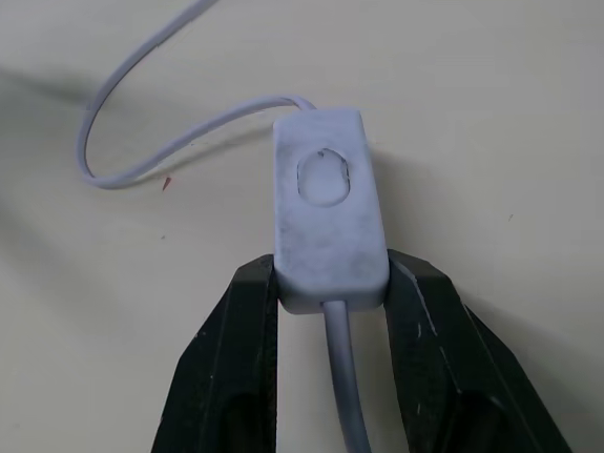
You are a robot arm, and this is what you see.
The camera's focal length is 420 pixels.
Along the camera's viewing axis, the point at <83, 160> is 7.7 inches out.
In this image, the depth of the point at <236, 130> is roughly 6.6 inches.
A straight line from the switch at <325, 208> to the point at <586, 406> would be 2.8 inches long.
